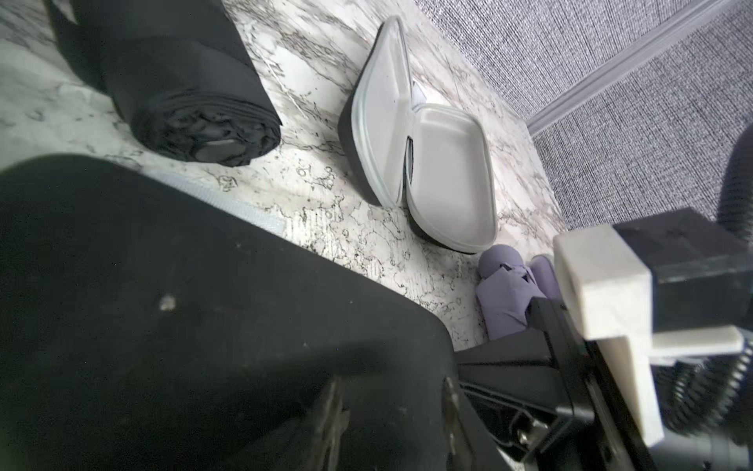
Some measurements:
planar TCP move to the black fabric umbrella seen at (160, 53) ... 8.5 cm left, 10.2 cm up
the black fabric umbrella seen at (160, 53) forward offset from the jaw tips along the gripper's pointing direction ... 5.7 cm
